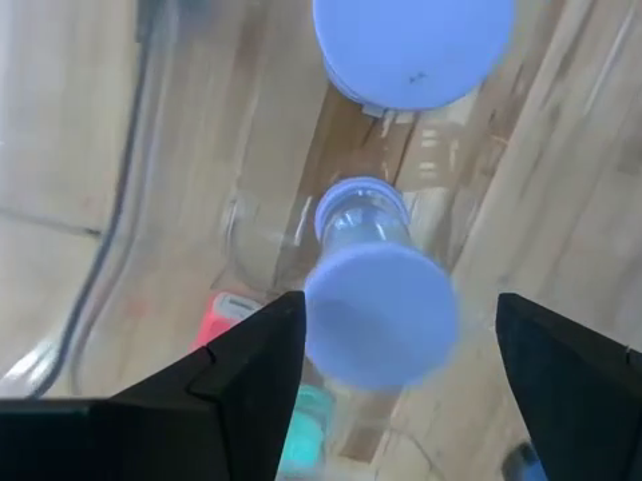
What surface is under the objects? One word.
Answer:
Wood.
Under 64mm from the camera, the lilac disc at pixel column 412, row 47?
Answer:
no
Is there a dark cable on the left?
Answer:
Yes, a dark cable runs down the left side.
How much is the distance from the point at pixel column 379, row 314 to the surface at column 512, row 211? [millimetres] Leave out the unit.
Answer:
129
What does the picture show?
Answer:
A black two-fingered gripper is positioned around a clear object with a round periwinkle top, above a wood-grain surface with other items nearby.
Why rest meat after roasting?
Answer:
Resting lets the juices settle so the meat stays moist when cut.
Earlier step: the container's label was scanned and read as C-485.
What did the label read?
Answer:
The label read C-485.
